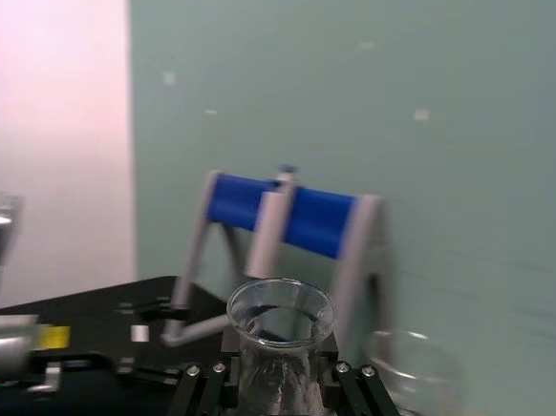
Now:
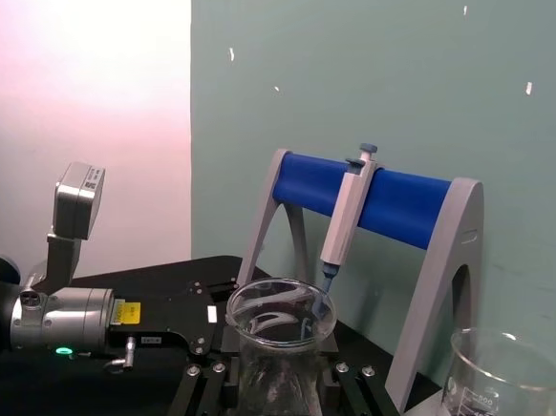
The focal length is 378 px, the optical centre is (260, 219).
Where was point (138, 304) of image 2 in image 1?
[65, 328]
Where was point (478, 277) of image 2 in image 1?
[389, 284]
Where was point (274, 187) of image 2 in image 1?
[208, 206]
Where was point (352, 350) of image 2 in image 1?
hidden
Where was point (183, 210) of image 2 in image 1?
[124, 230]
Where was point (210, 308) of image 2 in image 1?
[138, 328]
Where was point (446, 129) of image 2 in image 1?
[360, 150]
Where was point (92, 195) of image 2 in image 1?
[6, 221]
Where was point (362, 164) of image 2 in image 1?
[284, 183]
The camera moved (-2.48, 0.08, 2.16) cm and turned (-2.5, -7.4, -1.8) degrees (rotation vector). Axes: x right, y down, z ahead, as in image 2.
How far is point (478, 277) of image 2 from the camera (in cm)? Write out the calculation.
Same point in image 1: (389, 284)
Lens distortion: small
With the camera's turn undone = (389, 284) rotated by (2.5, 7.4, 1.8) degrees = (443, 275)
Disparity in x = 443 - 478 = -35 px
Pixels from centre = 443 - 260 = 183 px
Depth = (focal length * move right - pixels from centre * move ahead) / disparity = (378 * (-2.48) - 183 * 2.16) / (-35) = (-937.44 - 395.28) / (-35) = -1332.72 / (-35) = 38.1 cm
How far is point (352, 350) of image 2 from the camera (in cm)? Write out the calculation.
Same point in image 1: hidden, so can't triangulate
Estimated depth ≈ 53.9 cm
